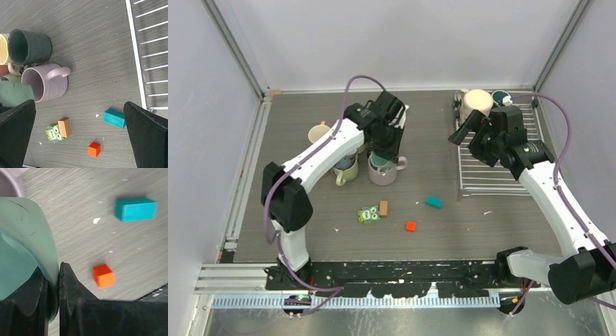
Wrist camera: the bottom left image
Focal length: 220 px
* **the teal block at [136, 209] max extent:** 57 mm
* **the teal block at [136, 209] span across:** 35 mm
* **the orange block at [103, 275] physical width:** 33 mm
